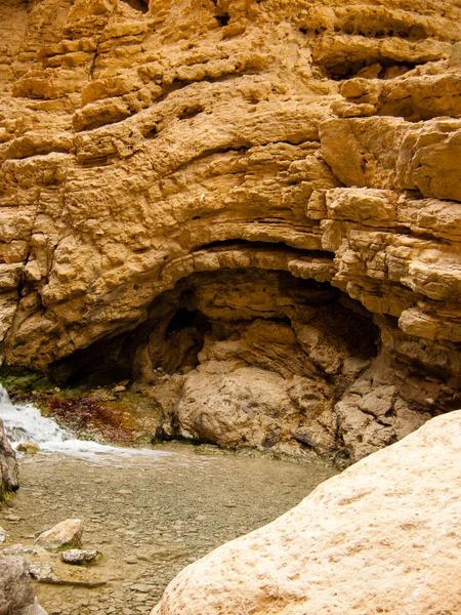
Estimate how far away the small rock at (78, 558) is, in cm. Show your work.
Edges: (60, 556), (100, 556)
Actual size: about 35.9 cm
Size in the image = 100 - 60 = 40 px
Focal length: about 560 px
Depth = focal length * actual size / size in the image = 560 * 35.9 / 40 = 502.6 cm
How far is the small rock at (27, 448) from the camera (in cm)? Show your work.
Edges: (16, 448), (39, 448)
Actual size: about 39.5 cm
Size in the image = 39 - 16 = 23 px
Depth = focal length * actual size / size in the image = 560 * 39.5 / 23 = 961.7 cm
